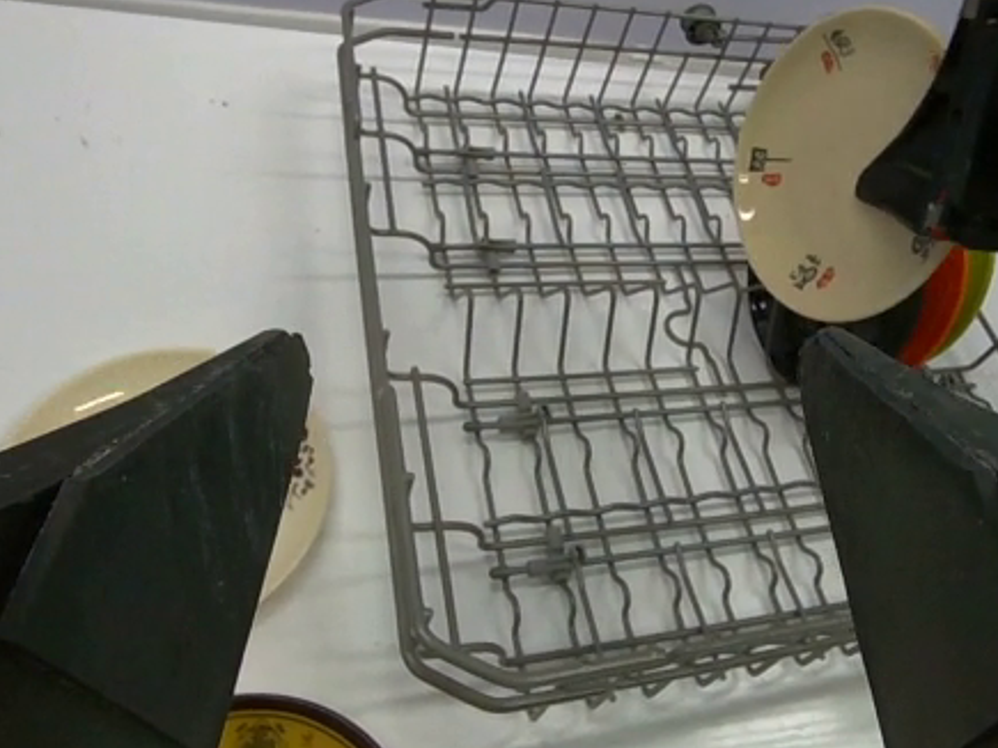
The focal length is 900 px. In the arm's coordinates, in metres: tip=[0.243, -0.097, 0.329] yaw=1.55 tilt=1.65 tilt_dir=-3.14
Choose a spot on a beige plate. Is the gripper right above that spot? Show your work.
Beige plate: at (854, 74)
Going straight down, the gripper lands: below the image
Offset right in the image ≈ 0.161 m
Offset up in the image ≈ 0.263 m
Image right, in the arm's axes = (cos(yaw), sin(yaw)) = (cos(1.55), sin(1.55)) = (0.021, 1.000)
Image up, in the arm's axes = (-sin(yaw), cos(yaw)) = (-1.000, 0.021)
Move = offset right × image right + offset up × image up = 0.161 × (0.021, 1.000) + 0.263 × (-1.000, 0.021) = (-0.260, 0.167) m
Target = tip + move = (0.243, -0.097) + (-0.260, 0.167) = (-0.017, 0.070) m
Distance to move = √((-0.260)² + 0.167²) = 0.309 m
Lined up (within 0.02 m)? 0.309 ≥ 0.02, so no
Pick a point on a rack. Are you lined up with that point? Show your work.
Rack: at (606, 512)
Going straight down, the gripper lands: below the image
Offset right in the image ≈ 0.096 m
Offset up in the image ≈ 0.139 m
Image right, in the arm's axes = (cos(yaw), sin(yaw)) = (cos(1.55), sin(1.55)) = (0.021, 1.000)
Image up, in the arm's axes = (-sin(yaw), cos(yaw)) = (-1.000, 0.021)
Move = offset right × image right + offset up × image up = 0.096 × (0.021, 1.000) + 0.139 × (-1.000, 0.021) = (-0.137, 0.099) m
Target = tip + move = (0.243, -0.097) + (-0.137, 0.099) = (0.106, 0.002) m
Distance to move = √((-0.137)² + 0.099²) = 0.169 m
Lined up (within 0.02 m)? 0.169 ≥ 0.02, so no
